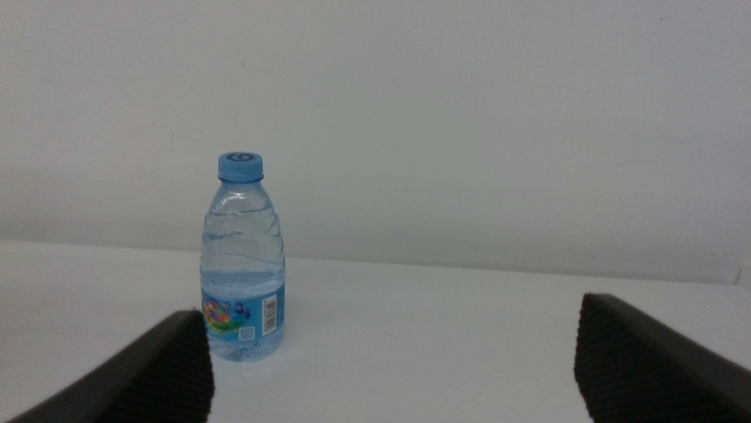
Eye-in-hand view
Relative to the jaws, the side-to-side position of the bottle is 11.1 cm to the left.
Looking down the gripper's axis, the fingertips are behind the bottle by 28.1 cm.
